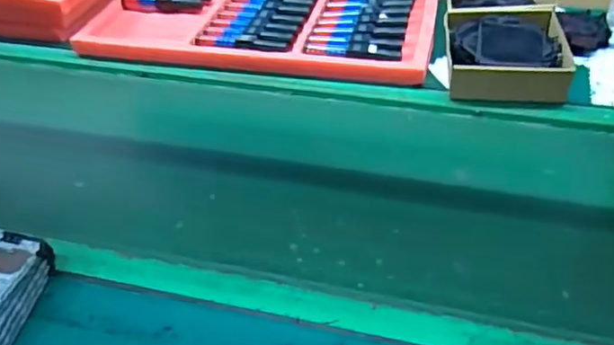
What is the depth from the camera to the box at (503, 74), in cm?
82.8
